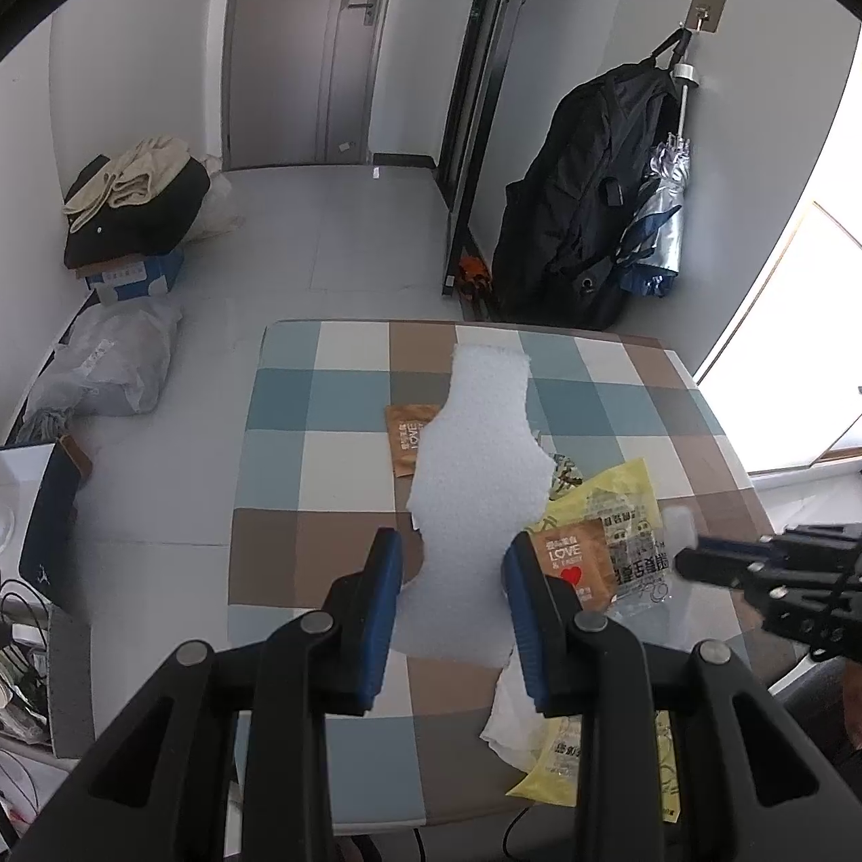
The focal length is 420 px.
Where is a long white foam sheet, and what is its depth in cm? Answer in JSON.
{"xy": [478, 482], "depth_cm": 11.2}
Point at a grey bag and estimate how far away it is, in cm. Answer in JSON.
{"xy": [106, 367], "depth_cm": 64.4}
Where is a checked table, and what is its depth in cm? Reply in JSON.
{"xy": [309, 455], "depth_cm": 27.7}
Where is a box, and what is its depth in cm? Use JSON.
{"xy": [139, 277], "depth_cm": 92.0}
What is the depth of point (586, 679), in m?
0.065
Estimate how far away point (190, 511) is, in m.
0.656
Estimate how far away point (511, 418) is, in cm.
11.3
